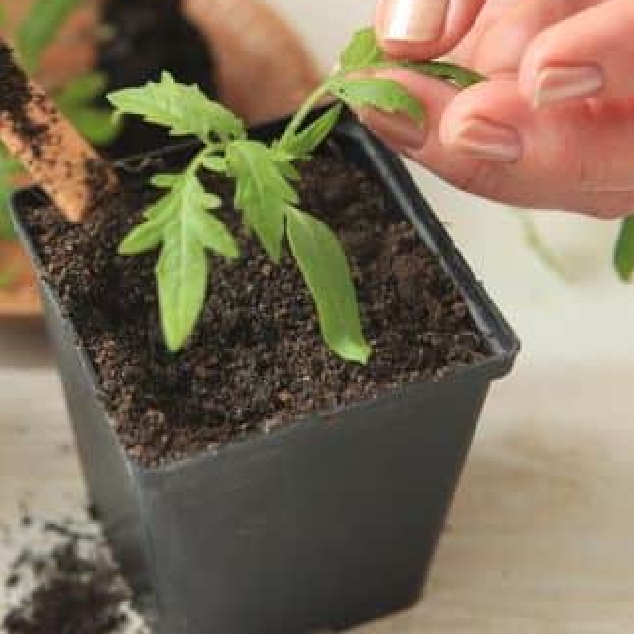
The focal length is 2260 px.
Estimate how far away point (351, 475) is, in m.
0.436
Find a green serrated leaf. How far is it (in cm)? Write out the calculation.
Location: (182, 253)
Edges: (174, 351), (188, 172)
Apparent size = √((188 − 174)² + (351 − 172)²) = 180 px
Real size ≈ 3.2 cm
Distance = focal length × real size ÷ apparent size = 2260 × 3.2 ÷ 180 = 40.2 cm
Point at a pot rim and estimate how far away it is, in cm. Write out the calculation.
Location: (420, 223)
Edges: (54, 302), (483, 286)
Apparent size = √((483 − 54)² + (302 − 286)²) = 429 px
Real size ≈ 8.5 cm
Distance = focal length × real size ÷ apparent size = 2260 × 8.5 ÷ 429 = 44.8 cm
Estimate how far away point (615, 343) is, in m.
0.550
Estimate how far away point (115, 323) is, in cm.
43.8
